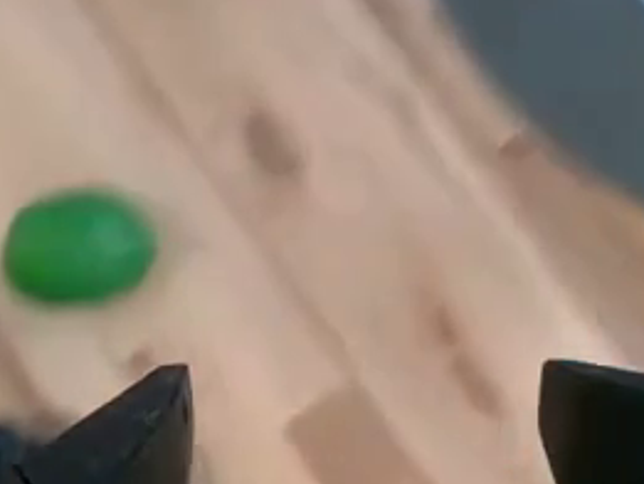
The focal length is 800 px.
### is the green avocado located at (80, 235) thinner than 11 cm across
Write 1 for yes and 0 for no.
1

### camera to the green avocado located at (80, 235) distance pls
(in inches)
approx. 12.5 in

